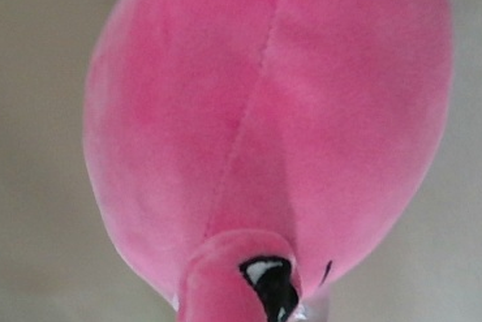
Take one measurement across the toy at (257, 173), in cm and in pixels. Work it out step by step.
Physical size: about 11.0 cm
Edges: (88, 78), (379, 241)
Apparent size = sqrt((379 - 88)^2 + (241 - 78)^2) = 334 px
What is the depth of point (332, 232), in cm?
15.2
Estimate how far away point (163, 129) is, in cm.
15.1
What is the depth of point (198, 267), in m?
0.134
